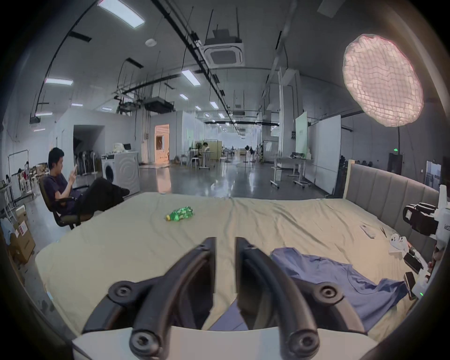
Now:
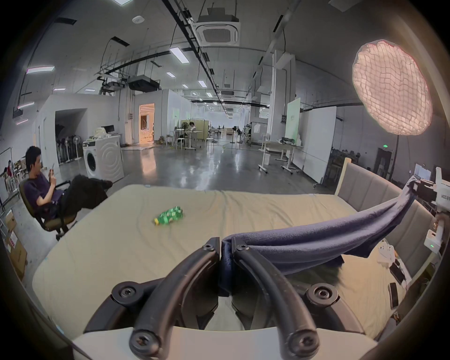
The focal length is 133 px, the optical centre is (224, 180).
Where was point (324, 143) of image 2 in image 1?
[332, 153]
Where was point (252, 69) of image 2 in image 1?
[260, 89]
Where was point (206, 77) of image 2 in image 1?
[217, 98]
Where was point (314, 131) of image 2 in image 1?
[323, 143]
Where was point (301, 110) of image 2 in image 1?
[309, 123]
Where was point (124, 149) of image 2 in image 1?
[140, 167]
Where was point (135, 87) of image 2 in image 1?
[150, 108]
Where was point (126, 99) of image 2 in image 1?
[142, 120]
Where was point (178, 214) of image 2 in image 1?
[188, 212]
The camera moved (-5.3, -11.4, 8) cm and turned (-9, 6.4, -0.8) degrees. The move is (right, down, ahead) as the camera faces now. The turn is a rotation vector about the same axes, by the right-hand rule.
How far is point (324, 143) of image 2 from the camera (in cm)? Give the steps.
Same point in image 1: (332, 153)
Lens distortion: too large to triangulate
Depth by eye ~ 235.3 cm
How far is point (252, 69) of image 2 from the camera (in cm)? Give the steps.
Same point in image 1: (260, 89)
Lens distortion: too large to triangulate
Depth by eye ~ 525.1 cm
